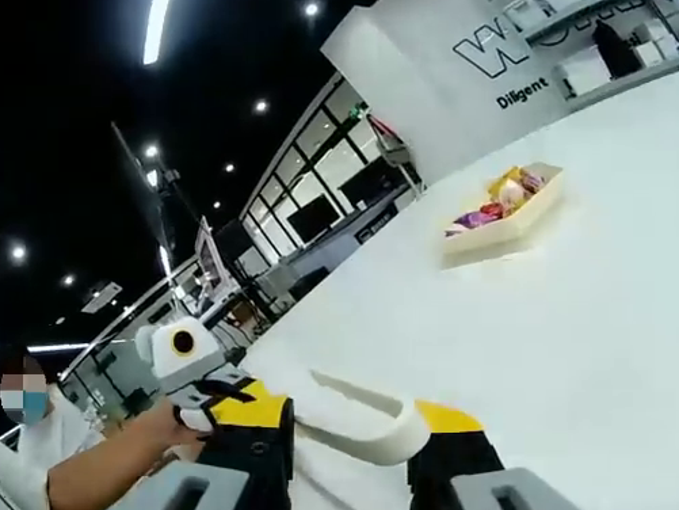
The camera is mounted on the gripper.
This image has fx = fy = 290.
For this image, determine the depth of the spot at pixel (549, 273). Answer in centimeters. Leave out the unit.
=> 18.3
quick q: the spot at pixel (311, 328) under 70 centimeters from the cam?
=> Yes
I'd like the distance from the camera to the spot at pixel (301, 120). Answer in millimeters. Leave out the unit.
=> 4033
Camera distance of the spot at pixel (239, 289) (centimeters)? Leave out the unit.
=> 81.2
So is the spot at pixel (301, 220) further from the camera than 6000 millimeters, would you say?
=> No
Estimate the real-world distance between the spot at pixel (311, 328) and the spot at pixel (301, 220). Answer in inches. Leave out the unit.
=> 102.0
